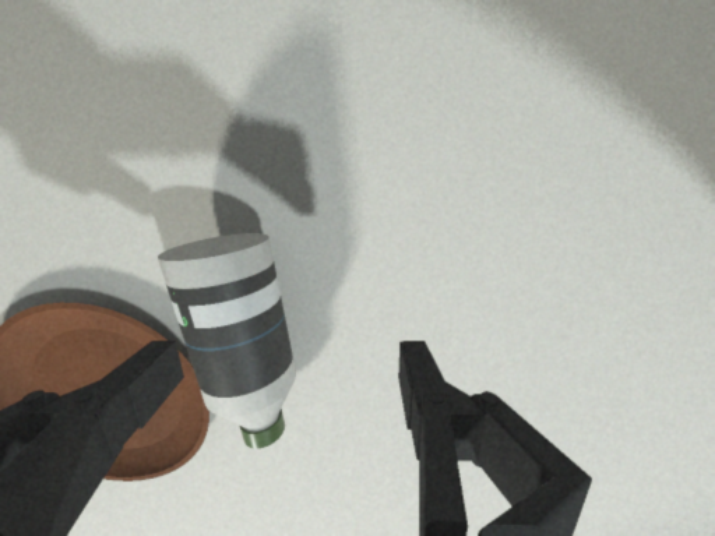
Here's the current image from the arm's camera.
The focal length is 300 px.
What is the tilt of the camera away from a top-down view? 19 degrees
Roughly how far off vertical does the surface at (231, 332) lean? 71 degrees
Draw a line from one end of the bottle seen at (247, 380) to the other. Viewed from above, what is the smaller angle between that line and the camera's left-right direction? 84 degrees
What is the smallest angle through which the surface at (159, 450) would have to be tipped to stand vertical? 71 degrees
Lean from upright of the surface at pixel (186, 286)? 78 degrees
